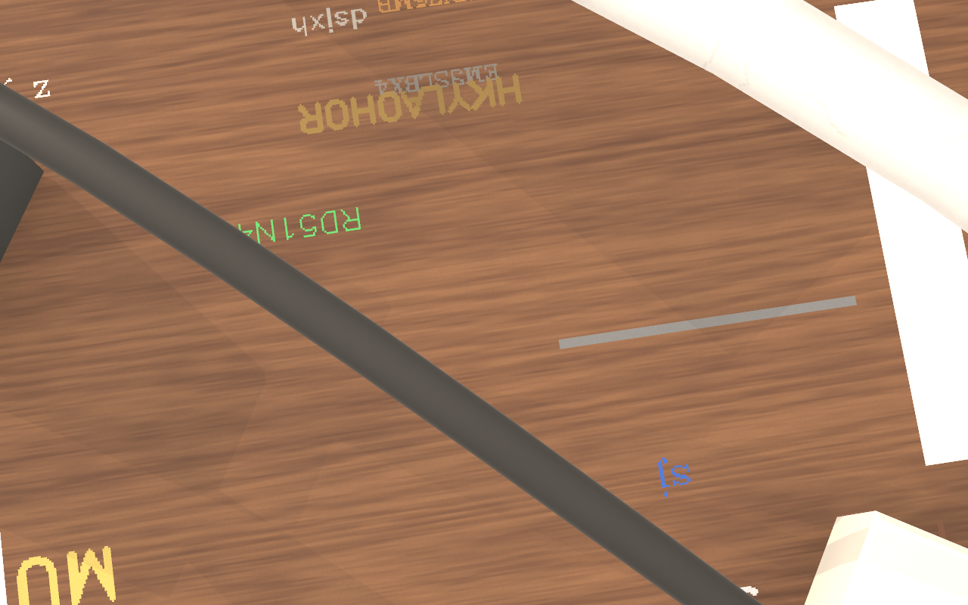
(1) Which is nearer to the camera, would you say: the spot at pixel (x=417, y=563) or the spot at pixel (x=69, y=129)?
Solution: spot at pixel (x=69, y=129)
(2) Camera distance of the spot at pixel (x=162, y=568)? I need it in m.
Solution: 0.473
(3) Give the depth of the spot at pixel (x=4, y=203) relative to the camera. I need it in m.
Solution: 0.471
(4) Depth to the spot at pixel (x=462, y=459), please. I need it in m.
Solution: 0.479
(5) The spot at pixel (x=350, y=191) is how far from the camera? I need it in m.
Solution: 0.494
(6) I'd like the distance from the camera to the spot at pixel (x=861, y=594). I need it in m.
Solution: 0.423
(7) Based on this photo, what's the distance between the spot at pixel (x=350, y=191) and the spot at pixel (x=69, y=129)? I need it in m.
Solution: 0.247
